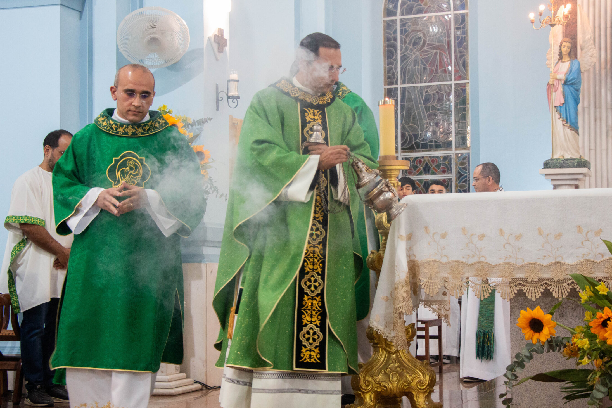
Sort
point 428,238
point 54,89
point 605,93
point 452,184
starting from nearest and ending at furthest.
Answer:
point 428,238
point 54,89
point 605,93
point 452,184

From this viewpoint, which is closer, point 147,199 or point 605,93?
point 147,199

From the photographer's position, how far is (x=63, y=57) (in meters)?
5.79

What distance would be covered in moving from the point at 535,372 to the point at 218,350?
5.09 ft

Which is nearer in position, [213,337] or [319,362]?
[319,362]

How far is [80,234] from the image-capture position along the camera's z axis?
3.15 m

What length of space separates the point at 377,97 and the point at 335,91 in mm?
6154

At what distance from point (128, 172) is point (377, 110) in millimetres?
6793

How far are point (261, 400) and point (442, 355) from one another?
3.64 metres

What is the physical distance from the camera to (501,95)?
363 inches

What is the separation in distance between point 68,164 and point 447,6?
781 centimetres

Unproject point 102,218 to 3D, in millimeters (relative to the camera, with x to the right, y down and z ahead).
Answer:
(-874, 61, 3144)

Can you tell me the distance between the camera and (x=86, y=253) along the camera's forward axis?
3.11 meters

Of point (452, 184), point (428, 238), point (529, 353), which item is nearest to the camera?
point (529, 353)

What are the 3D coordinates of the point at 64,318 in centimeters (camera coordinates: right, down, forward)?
(-100, 48, 304)

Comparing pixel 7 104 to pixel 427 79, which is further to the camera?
pixel 427 79

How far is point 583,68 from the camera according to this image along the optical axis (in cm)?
782

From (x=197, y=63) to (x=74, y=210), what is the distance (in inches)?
124

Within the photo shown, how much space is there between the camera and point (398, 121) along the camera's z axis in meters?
10.2

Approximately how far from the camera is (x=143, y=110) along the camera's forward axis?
325 centimetres

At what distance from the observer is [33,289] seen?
15.1 feet

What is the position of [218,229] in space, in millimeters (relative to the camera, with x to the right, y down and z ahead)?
(-714, 206, 5938)

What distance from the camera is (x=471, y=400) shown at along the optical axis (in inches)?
164
